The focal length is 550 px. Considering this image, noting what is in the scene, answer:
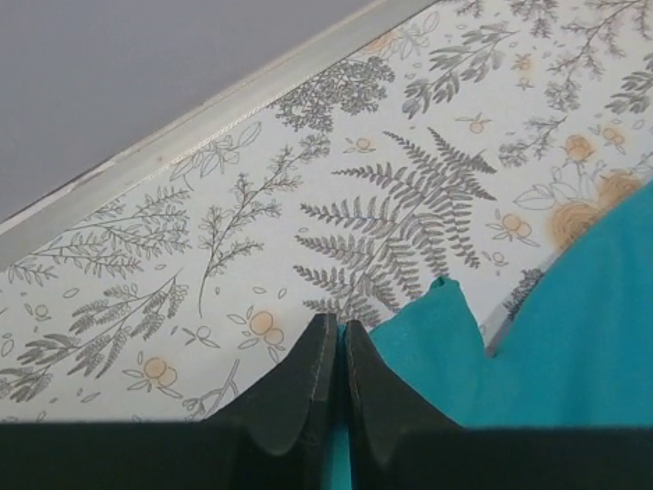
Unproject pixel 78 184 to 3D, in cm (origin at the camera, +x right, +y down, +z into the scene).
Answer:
(-14.5, -3.5, 32.4)

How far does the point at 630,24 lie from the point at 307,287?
0.302 metres

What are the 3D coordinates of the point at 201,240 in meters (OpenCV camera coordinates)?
(-0.069, -0.003, 0.304)

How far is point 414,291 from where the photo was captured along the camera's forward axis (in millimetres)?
299

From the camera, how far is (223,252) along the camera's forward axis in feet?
0.990

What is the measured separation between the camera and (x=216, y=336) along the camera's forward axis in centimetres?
28.4

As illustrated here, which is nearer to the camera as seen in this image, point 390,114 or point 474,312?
point 474,312

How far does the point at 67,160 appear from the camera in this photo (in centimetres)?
31.0

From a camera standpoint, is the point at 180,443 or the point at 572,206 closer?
the point at 180,443

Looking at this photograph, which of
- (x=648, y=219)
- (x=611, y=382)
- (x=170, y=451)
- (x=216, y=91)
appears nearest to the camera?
(x=170, y=451)

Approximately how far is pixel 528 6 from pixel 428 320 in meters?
0.248

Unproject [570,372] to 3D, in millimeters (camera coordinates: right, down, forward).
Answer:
(128, 67, 280)

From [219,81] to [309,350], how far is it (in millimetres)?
267

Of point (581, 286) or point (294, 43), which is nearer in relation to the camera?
point (581, 286)

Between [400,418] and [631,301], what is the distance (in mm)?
269

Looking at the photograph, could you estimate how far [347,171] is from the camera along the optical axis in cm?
32.5

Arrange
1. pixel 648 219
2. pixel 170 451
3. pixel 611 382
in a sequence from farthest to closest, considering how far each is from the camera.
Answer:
pixel 648 219 > pixel 611 382 > pixel 170 451

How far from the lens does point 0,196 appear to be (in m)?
0.300

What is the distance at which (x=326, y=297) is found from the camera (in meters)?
0.295

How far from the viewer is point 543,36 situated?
374 millimetres

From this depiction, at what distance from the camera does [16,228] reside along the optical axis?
0.312 meters

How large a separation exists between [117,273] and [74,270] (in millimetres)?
23

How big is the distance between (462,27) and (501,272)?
177 mm
